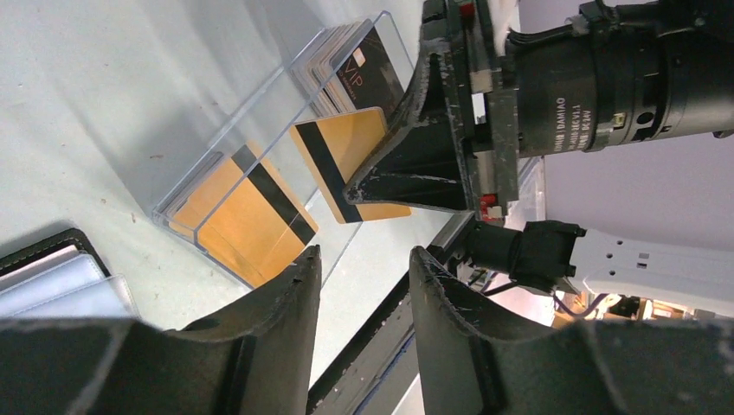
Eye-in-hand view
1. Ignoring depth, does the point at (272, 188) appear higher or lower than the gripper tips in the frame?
Higher.
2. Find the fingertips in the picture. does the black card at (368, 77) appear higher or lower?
Higher.
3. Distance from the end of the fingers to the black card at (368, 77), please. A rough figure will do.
16 cm.
